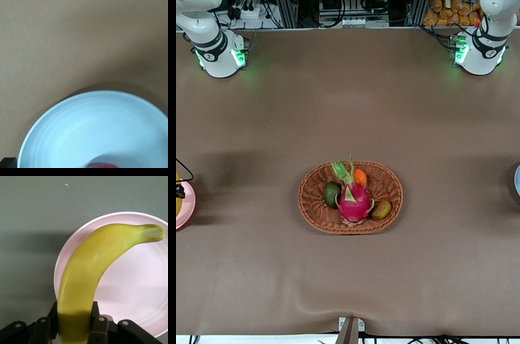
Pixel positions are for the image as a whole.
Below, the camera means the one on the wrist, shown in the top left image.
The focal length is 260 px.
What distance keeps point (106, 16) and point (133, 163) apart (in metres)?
0.186

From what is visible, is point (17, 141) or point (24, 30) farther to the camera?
point (17, 141)

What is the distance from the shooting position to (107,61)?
1.026ft

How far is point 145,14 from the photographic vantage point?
300mm

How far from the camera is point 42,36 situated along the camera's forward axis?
308 millimetres

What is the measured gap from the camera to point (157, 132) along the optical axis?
1.036ft

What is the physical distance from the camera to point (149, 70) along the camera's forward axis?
0.314 meters

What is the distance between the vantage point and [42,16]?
304mm

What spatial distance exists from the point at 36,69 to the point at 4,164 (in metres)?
0.182

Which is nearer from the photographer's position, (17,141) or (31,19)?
(31,19)

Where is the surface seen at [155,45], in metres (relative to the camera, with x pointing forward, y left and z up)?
(0.308, -0.086, 0.046)

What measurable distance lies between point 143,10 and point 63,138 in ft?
0.594

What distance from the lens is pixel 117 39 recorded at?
1.007ft

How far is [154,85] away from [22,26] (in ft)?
0.559

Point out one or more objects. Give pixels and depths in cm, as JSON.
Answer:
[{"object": "blue plate", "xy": [70, 135], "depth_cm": 32.6}]

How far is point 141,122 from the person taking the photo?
0.317 m

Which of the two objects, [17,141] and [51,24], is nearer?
[51,24]

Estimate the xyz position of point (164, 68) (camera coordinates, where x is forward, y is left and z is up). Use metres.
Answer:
(0.313, -0.099, 0.019)
